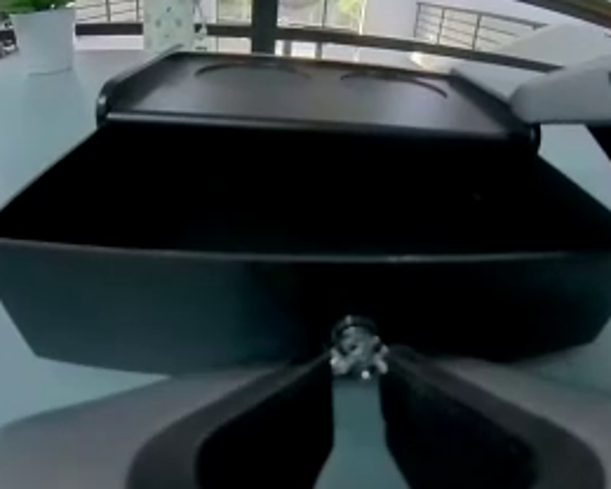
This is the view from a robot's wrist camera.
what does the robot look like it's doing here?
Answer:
It seems to be opening or closing a black drawer by its knob.
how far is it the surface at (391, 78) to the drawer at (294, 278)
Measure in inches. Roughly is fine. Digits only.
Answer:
7
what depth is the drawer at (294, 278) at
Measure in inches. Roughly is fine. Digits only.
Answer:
5
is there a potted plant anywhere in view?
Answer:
Yes, there's a green plant in a white pot at the top left.
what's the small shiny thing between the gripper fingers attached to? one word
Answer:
Drawer
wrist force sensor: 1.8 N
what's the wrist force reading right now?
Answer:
1.8 N
